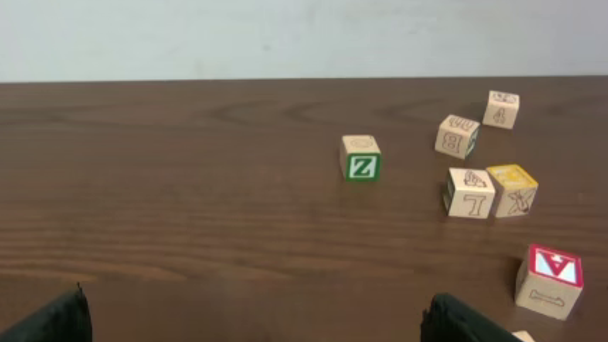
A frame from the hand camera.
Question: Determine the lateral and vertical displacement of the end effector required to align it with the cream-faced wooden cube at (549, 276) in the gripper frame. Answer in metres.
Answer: Right by 0.178 metres, down by 0.118 metres

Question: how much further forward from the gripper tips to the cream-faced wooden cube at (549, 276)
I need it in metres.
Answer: 0.147 metres

